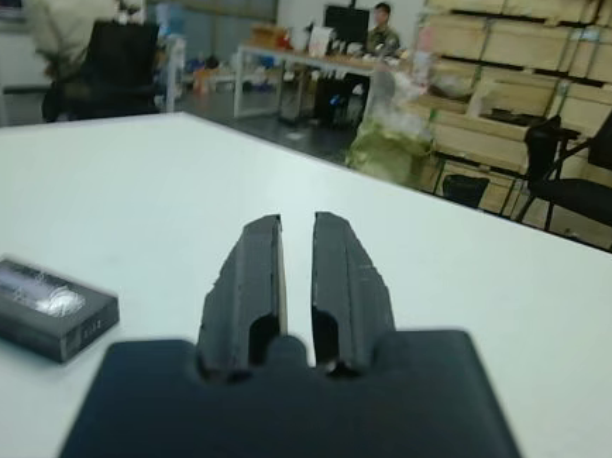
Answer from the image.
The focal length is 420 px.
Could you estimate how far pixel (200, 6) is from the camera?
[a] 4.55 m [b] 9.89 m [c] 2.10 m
a
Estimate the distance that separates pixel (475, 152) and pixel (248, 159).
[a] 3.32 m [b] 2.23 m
b
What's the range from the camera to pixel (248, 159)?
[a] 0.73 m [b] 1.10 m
a
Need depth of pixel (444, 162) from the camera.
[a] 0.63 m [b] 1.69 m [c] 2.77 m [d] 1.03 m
c
